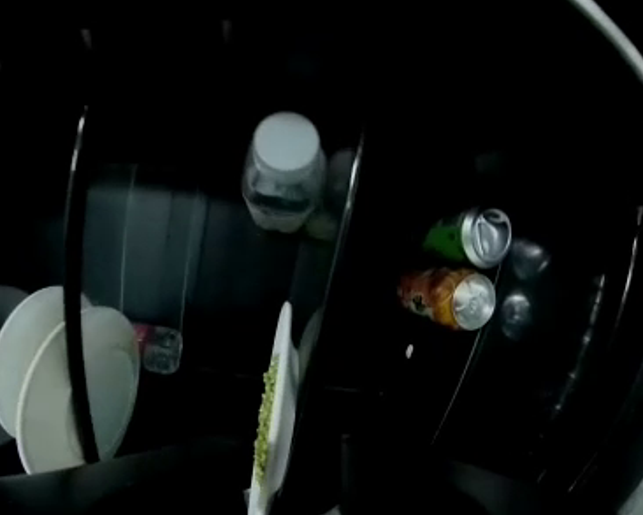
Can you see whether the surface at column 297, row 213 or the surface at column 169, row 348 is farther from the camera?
The surface at column 169, row 348.
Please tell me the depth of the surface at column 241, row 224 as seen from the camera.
32.6 centimetres.
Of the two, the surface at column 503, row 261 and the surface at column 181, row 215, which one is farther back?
The surface at column 181, row 215.
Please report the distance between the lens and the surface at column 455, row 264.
26.4 centimetres.
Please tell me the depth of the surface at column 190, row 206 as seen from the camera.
31.7 centimetres.
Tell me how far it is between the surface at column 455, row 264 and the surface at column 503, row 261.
5.0 centimetres.
